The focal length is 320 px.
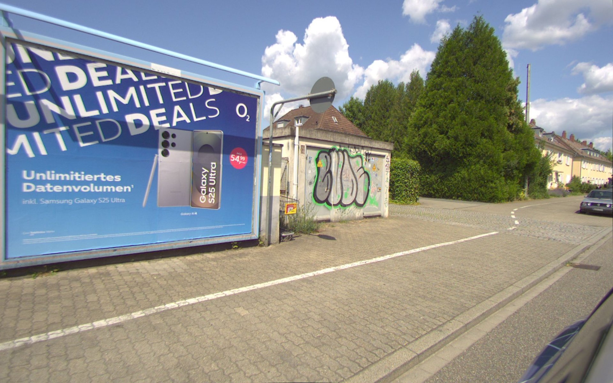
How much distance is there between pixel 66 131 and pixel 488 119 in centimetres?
2516

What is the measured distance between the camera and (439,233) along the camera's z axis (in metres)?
8.90

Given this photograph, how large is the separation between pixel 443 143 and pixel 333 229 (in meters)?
18.2

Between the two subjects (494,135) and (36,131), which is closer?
(36,131)

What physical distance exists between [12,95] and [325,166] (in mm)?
7077

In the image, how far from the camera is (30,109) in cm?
401

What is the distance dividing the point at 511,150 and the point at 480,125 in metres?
2.98

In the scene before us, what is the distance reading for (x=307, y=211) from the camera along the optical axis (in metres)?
8.43

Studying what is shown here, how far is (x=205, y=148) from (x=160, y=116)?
33.8 inches

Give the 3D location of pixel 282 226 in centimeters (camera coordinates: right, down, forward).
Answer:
(-52, 96, 820)

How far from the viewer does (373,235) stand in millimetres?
8112

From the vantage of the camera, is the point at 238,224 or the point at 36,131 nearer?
the point at 36,131

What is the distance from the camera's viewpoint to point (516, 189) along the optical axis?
76.2 ft

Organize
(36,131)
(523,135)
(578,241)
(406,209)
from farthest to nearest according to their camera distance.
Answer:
(523,135) → (406,209) → (578,241) → (36,131)

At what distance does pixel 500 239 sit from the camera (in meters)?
8.48

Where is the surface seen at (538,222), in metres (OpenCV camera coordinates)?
(9.22, 1.32, 12.36)

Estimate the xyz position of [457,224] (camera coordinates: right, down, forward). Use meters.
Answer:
(5.33, 1.20, 10.91)

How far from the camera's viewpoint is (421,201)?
20.7 meters

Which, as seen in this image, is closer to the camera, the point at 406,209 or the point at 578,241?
the point at 578,241

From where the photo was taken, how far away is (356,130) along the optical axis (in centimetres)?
3920

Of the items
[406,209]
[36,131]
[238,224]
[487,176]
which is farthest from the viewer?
[487,176]

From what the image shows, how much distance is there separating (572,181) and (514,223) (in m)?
45.6

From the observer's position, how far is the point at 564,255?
6.96m
